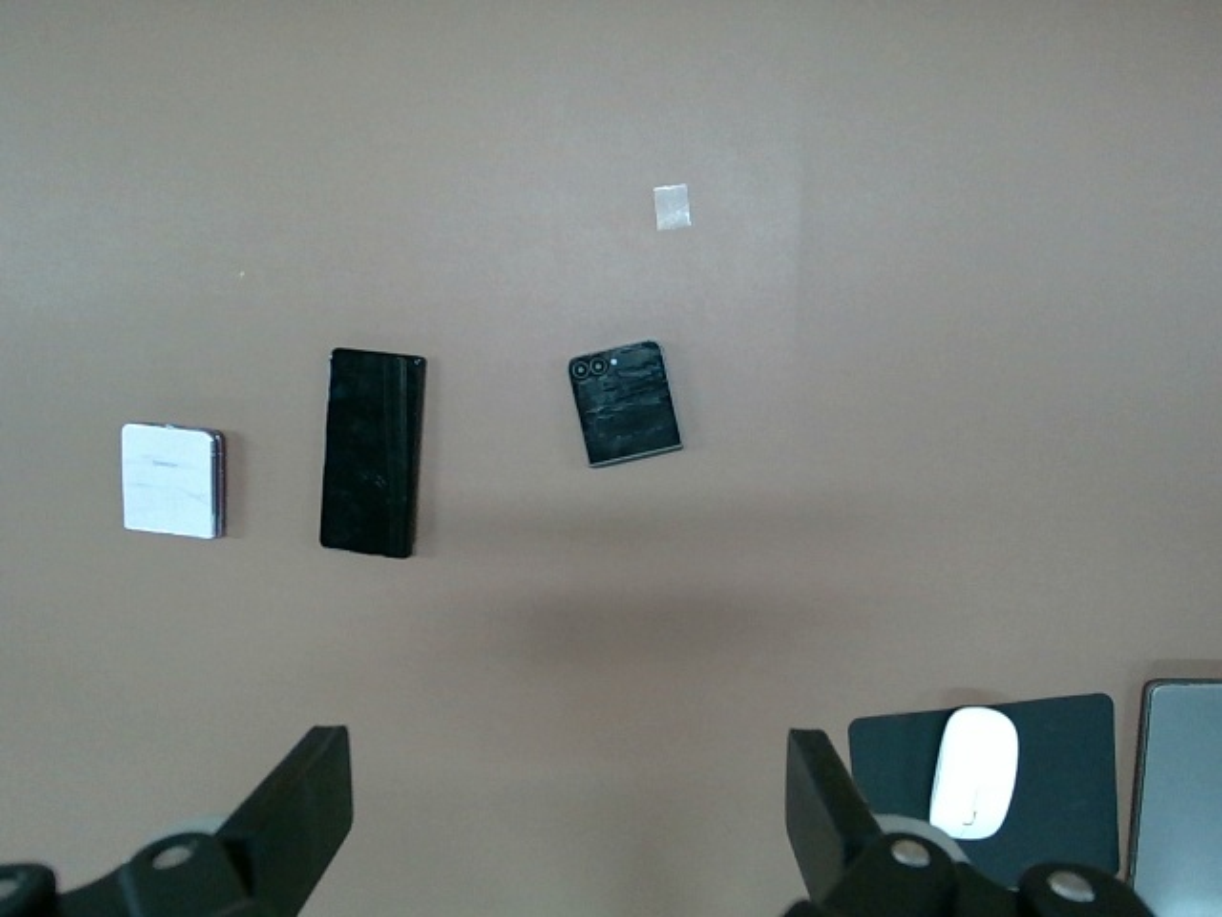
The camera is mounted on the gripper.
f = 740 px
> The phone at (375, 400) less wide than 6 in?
Yes.
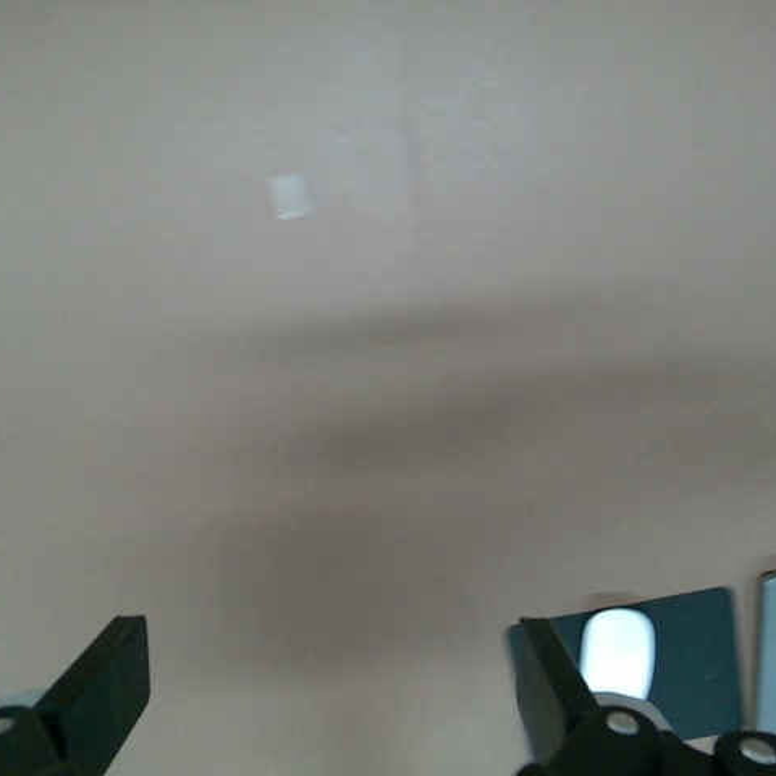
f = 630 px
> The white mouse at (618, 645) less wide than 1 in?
No.
